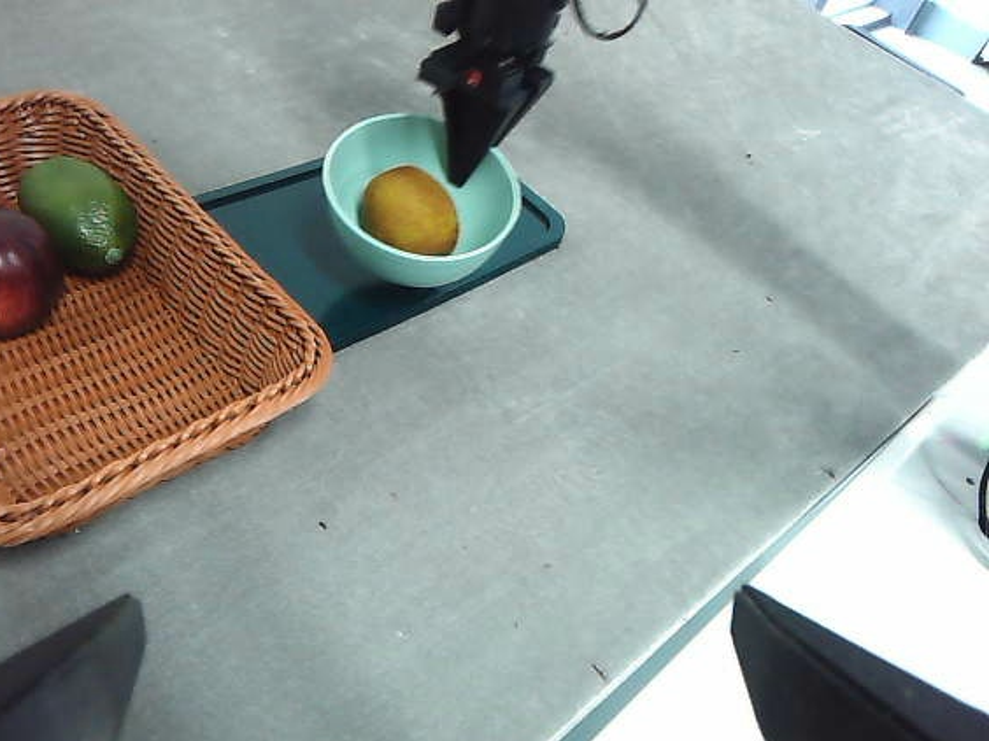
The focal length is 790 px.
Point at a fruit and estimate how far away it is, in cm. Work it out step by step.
Pixel: (409, 209)
Opposite edges: (362, 210), (456, 210)
Apparent span = 456 - 362 = 94 px
True span ≈ 6.2 cm
Depth = focal length * true span / apparent span = 790 * 6.2 / 94 = 52.1 cm
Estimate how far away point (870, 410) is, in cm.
55.1
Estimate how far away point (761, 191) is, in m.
0.706
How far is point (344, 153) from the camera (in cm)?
52.5
